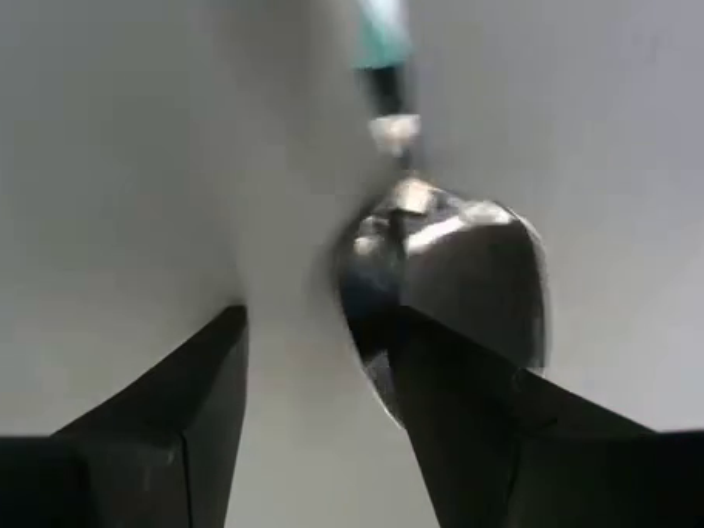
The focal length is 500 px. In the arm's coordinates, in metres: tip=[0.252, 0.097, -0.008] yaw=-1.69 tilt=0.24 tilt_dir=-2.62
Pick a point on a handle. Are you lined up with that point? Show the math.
Handle: pixel (379, 10)
Where the gripper would land: (331, 330)
Gap right in the picture ≈ 0.002 m
Gap up in the picture ≈ 0.065 m
Picture right, in the arm's axes = (cos(yaw), sin(yaw)) = (cos(-1.69), sin(-1.69)) = (-0.119, -0.993)
Picture up, in the arm's axes = (-sin(yaw), cos(yaw)) = (0.993, -0.119)
Move = gap right * picture right + gap up * picture up = 0.002 * (-0.119, -0.993) + 0.065 * (0.993, -0.119) = (0.064, -0.010) m
New position = tip + move = (0.252, 0.097) + (0.064, -0.010) = (0.316, 0.087) m
Distance to move = sqrt(0.064^2 + (-0.010)^2) = 0.065 m
Lined up (within 0.02 m)? 0.065 >= 0.02, so no
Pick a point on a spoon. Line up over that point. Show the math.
Spoon: pixel (456, 287)
Where the gripper would land: (331, 330)
Gap right in the picture ≈ 0.024 m
Gap up in the picture ≈ 0.014 m
Picture right, in the arm's axes = (cos(yaw), sin(yaw)) = (cos(-1.69), sin(-1.69)) = (-0.119, -0.993)
Picture up, in the arm's axes = (-sin(yaw), cos(yaw)) = (0.993, -0.119)
Move = gap right * picture right + gap up * picture up = 0.024 * (-0.119, -0.993) + 0.014 * (0.993, -0.119) = (0.011, -0.025) m
New position = tip + move = (0.252, 0.097) + (0.011, -0.025) = (0.263, 0.072) m
Distance to move = sqrt(0.011^2 + (-0.025)^2) = 0.027 m
Lined up before the move (within 0.02 m)? 0.027 >= 0.02, so no
